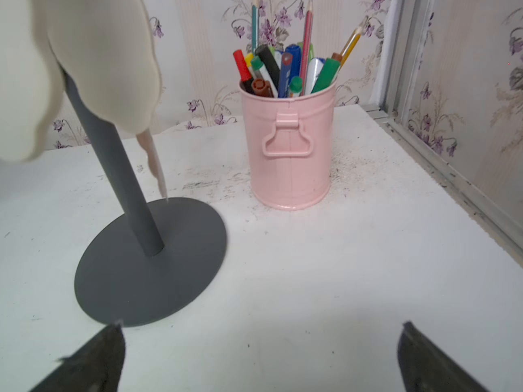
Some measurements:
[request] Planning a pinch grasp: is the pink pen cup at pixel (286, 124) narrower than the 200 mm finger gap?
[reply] Yes.
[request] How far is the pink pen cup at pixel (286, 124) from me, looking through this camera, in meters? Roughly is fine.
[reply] 0.23
